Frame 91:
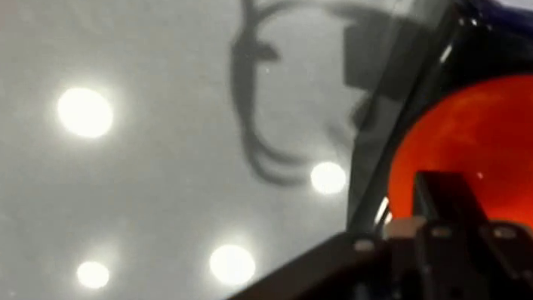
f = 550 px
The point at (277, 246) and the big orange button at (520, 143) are 20 cm apart.
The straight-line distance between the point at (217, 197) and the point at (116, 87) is 8 cm.
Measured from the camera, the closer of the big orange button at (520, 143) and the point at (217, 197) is the big orange button at (520, 143).
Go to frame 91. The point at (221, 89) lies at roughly 29 cm from the camera.
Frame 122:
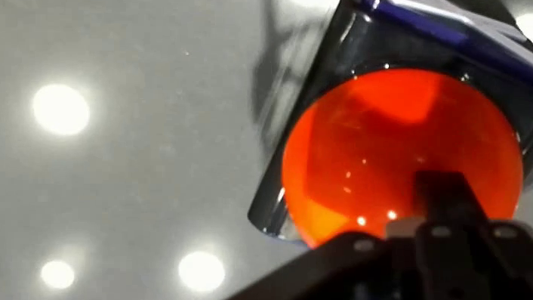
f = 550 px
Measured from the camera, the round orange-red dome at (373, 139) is 17 cm away.
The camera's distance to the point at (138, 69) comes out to 30 cm.
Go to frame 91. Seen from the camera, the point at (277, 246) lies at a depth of 34 cm.
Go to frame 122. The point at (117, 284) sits 38 cm from the camera.
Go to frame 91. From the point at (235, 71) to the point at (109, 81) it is 7 cm.
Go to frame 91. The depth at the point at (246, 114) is 29 cm.
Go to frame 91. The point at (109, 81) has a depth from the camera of 30 cm.
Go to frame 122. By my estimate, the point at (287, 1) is 27 cm from the camera.
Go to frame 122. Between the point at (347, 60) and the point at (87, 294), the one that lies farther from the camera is the point at (87, 294).
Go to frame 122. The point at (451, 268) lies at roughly 10 cm from the camera.
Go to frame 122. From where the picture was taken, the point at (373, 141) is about 17 cm away.
